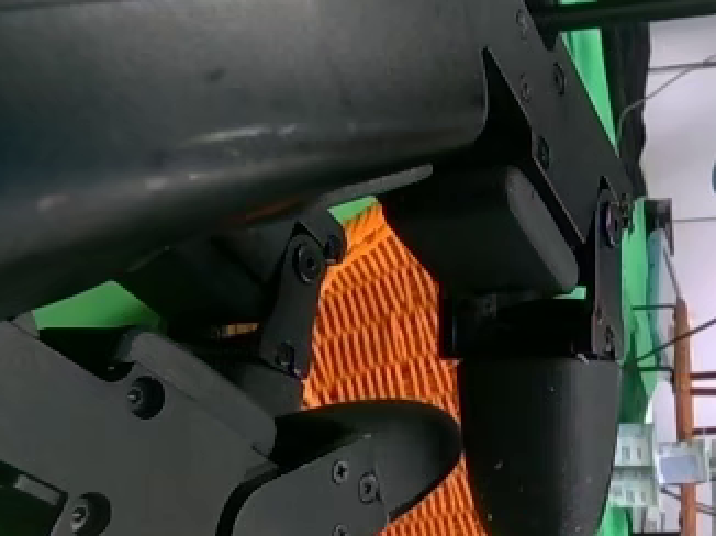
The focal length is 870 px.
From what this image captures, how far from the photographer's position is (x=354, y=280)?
441mm

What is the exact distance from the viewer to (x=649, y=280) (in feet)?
5.12

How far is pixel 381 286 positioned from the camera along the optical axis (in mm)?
447

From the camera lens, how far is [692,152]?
1867mm

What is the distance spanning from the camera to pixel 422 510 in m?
0.47

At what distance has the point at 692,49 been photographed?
1770mm

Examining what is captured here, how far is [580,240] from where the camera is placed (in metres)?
0.13

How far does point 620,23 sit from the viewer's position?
772mm

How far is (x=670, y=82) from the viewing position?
5.935 feet
